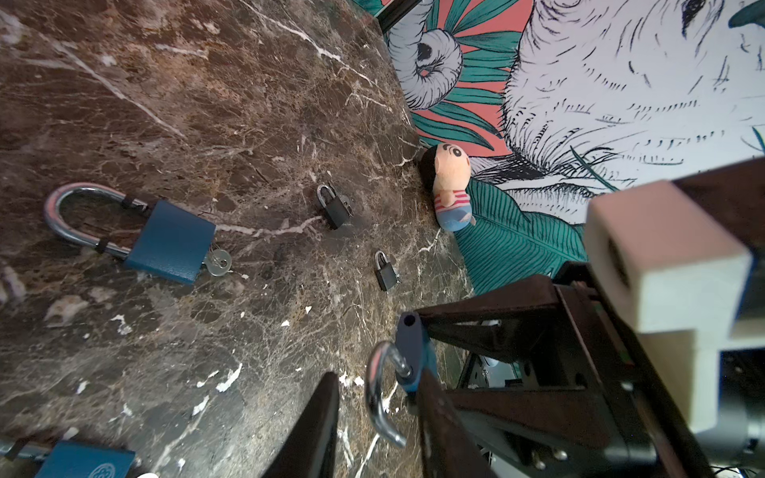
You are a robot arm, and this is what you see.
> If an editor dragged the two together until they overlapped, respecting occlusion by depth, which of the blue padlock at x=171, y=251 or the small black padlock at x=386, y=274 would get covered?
The small black padlock
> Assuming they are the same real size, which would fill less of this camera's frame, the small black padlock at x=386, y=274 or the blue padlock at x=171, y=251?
The small black padlock
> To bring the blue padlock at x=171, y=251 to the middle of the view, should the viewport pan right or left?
Left
